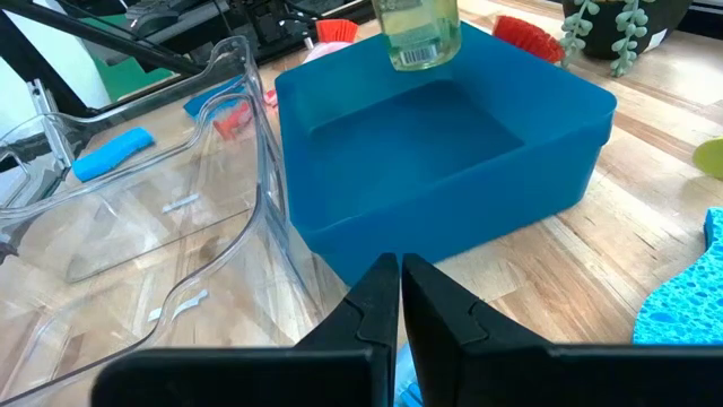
If you guide a person sharing the camera's view toward the blue sponge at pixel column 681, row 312 by clock directions, with 12 straight ahead, is it closer to 9 o'clock or 3 o'clock?
3 o'clock
Someone sees this photo reflected in a mirror. Which half, left or right, should they look at to find the blue sponge?
left
If the camera were focused on the blue sponge, would switching to the soap bottle at pixel column 420, row 22 mean focusing nearer?
no
With view-space z negative in front of the camera, would the soap bottle at pixel column 420, row 22 or the blue sponge have a z of greater magnitude? Answer the blue sponge or the soap bottle at pixel column 420, row 22.
the soap bottle
